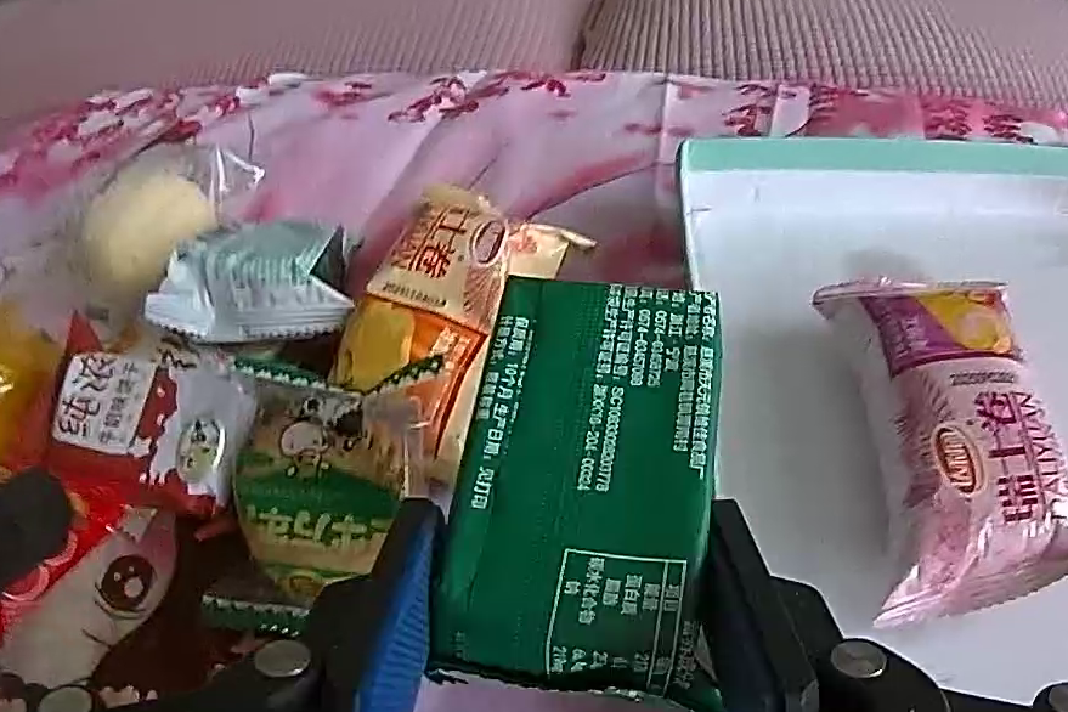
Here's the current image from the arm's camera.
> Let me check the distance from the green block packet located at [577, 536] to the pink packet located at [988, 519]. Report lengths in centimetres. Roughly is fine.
10 cm
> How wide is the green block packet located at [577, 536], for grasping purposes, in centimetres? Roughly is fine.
4 cm
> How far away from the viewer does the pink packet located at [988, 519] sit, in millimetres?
144 mm
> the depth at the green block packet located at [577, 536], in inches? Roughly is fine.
4 in
